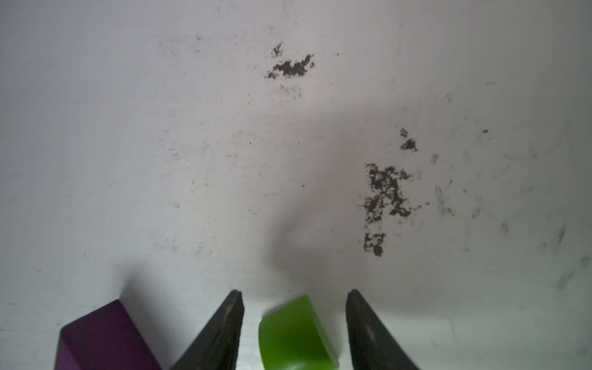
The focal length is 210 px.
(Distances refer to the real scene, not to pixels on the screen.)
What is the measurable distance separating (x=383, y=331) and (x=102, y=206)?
6.36 inches

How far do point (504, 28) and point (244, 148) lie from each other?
167mm

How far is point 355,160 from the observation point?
0.121 meters

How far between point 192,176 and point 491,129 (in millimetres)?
174

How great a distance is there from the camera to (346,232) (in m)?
0.117

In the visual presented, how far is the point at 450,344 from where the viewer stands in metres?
0.108

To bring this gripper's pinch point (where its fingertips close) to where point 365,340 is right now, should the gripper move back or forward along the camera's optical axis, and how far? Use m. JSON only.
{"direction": "back", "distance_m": 0.024}

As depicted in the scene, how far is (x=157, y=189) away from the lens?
0.412ft

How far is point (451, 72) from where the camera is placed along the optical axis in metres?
0.122

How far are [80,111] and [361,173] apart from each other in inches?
7.19

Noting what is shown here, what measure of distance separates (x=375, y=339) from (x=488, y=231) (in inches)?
3.69

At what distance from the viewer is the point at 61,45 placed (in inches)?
5.55

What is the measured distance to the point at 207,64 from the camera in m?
0.132

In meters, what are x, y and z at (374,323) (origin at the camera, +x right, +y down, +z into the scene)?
(0.028, 0.046, 0.073)

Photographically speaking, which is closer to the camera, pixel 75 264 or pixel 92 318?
pixel 92 318

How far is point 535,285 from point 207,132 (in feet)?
0.645

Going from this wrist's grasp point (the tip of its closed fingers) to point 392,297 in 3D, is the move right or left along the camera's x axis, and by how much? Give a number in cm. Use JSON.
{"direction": "right", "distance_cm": 5.3}

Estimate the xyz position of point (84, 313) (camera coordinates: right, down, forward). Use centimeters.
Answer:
(-12.3, 7.1, 12.1)

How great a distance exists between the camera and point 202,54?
0.437 feet

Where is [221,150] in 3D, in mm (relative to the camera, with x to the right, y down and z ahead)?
(-44, -19, 126)

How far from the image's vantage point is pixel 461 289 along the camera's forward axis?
11.0cm

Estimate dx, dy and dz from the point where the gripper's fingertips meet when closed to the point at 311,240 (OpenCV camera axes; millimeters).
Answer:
(9, -21, 23)

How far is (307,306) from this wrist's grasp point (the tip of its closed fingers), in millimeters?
19
